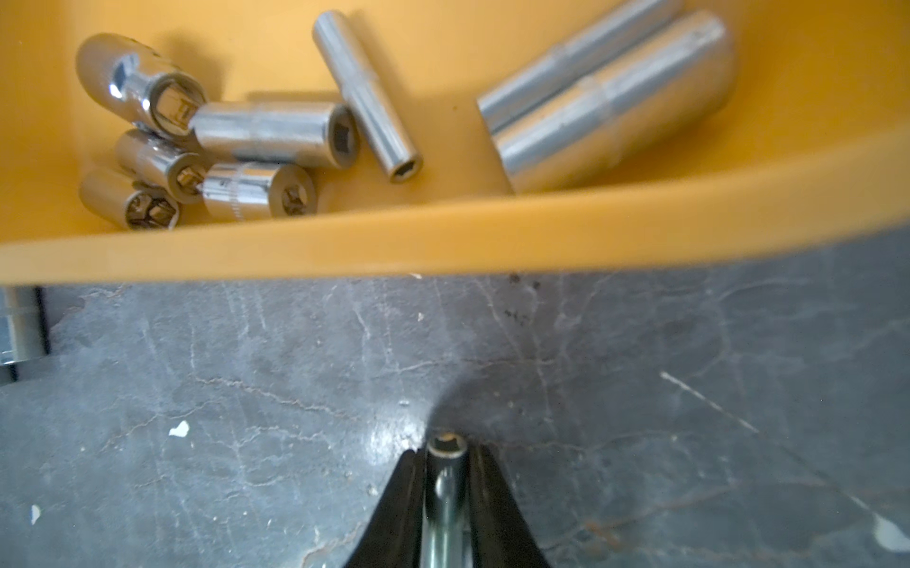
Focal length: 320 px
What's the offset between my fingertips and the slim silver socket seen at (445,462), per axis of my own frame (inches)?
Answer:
left 0.0 in; up 0.4 in; back 0.2 in
